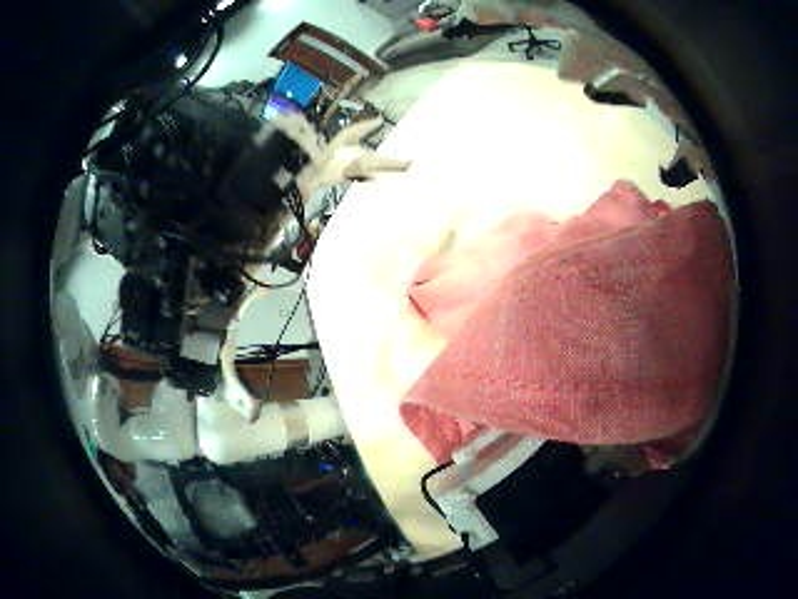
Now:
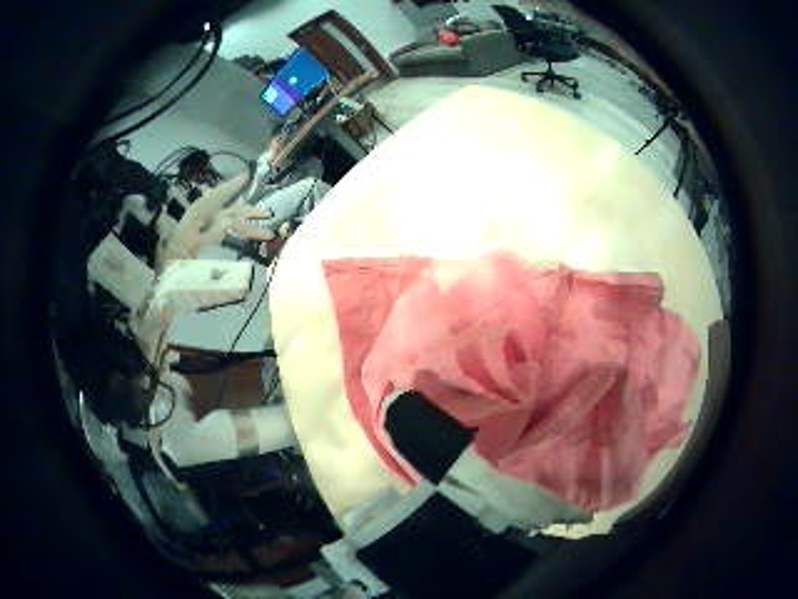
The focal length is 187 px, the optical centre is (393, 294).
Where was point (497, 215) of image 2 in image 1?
[516, 171]
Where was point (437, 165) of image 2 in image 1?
[450, 138]
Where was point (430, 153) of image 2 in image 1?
[441, 129]
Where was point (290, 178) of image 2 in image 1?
hidden
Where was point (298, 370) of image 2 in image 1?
[343, 355]
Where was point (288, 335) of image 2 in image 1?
[331, 328]
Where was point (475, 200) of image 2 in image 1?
[492, 162]
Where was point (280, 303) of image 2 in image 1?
[320, 296]
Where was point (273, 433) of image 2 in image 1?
[322, 420]
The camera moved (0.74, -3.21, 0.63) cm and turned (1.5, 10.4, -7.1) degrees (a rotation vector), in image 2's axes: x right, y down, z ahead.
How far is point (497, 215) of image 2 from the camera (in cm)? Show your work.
Same point in image 1: (516, 171)
Lens distortion: too large to triangulate
Depth by eye ≈ 19.4 cm
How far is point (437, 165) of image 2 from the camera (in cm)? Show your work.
Same point in image 1: (450, 138)
Lens distortion: too large to triangulate
Depth by eye ≈ 25.9 cm
